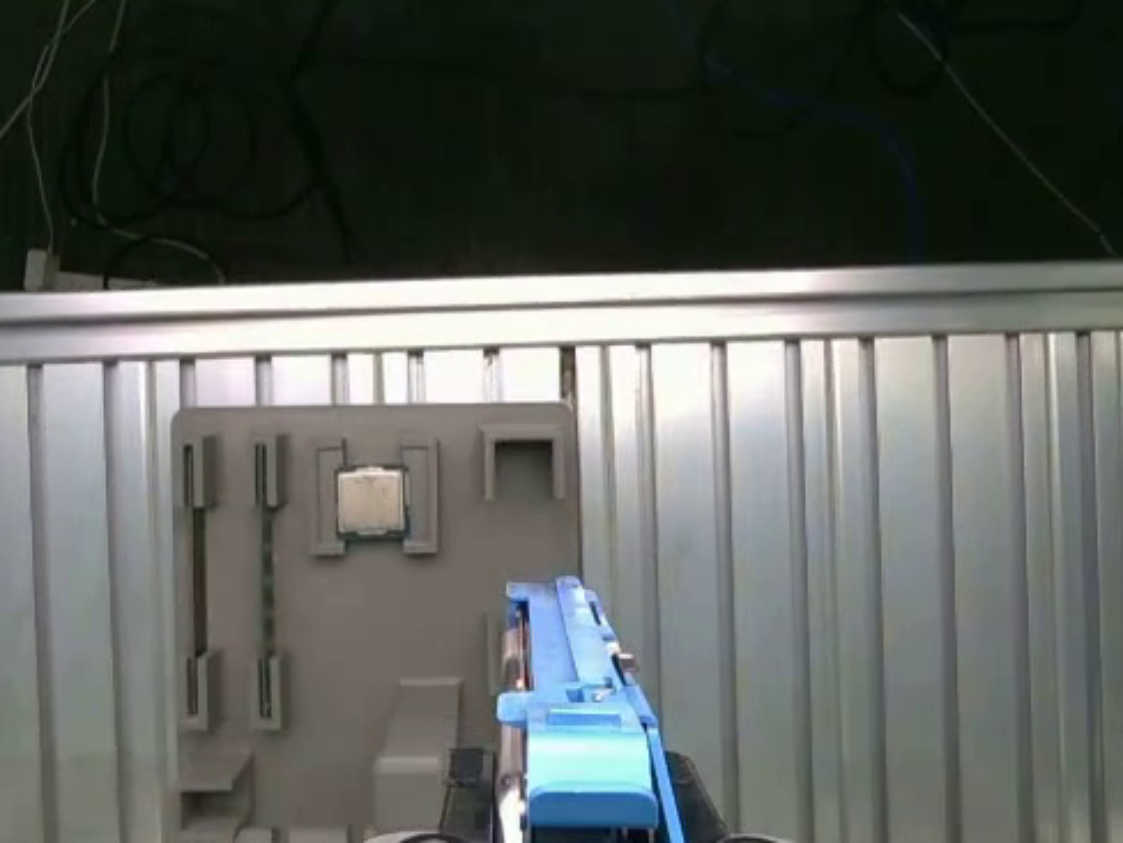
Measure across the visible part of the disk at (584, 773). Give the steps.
Real size ≈ 2.4 cm
Endpoints: (502, 773), (670, 773)
Size in pixels = 670 − 502 = 168 px
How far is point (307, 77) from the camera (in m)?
1.308
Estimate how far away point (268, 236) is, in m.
1.306
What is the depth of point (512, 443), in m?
0.466
